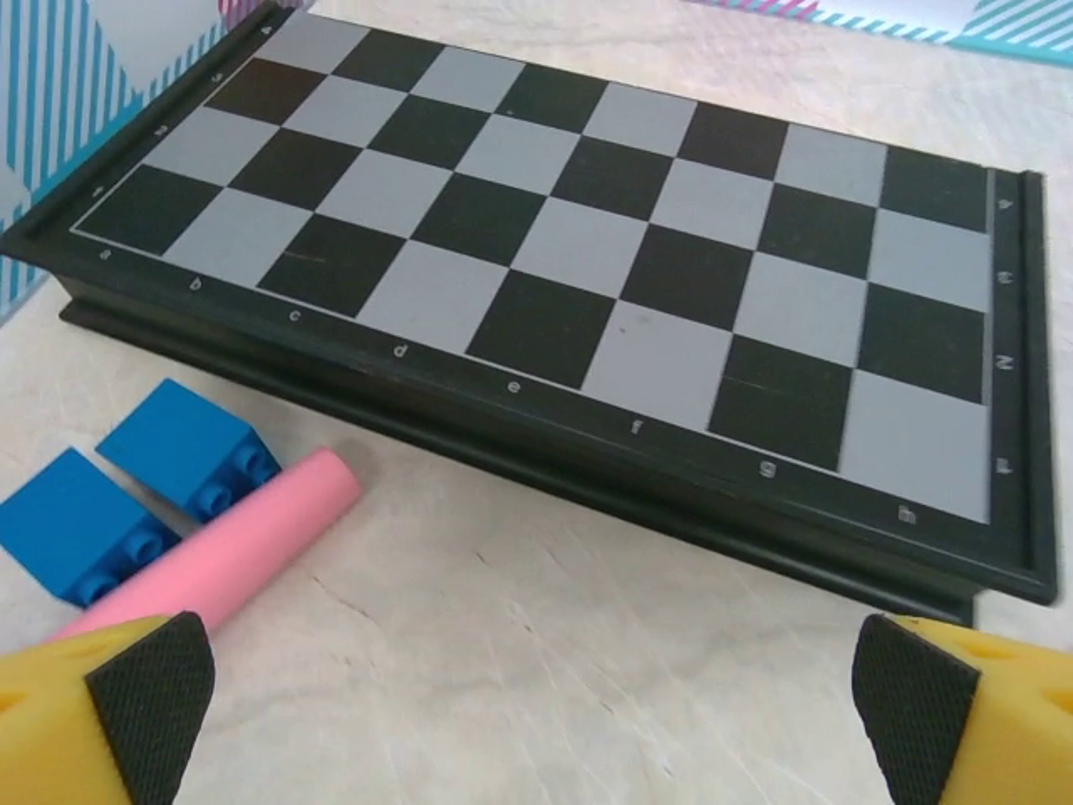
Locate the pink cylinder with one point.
(218, 545)
